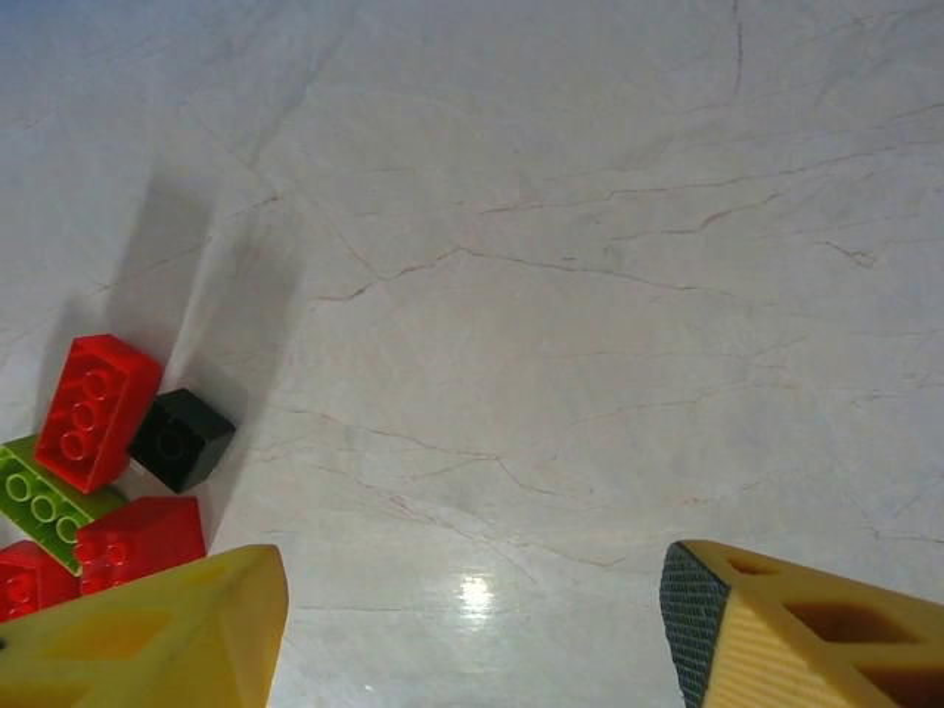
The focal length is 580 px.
how far ahead along the gripper direction is the lime-green lego at 37,500
In mm, please. Tell me briefly. Answer: Still 142 mm.
Sideways adjustment for the red lego at 109,382 in mm? Tell me briefly. Answer: Something like 156 mm left.
How far ahead along the tool axis is the small black plastic lego brick at 182,441 from the TCP in mm? Tell me briefly. Answer: 135 mm or so.
Compute the lateral displacement of the lime-green lego at 37,500 from the center of the fingertips. In mm, please. Answer in a sentence. Answer: I'd say 202 mm left.
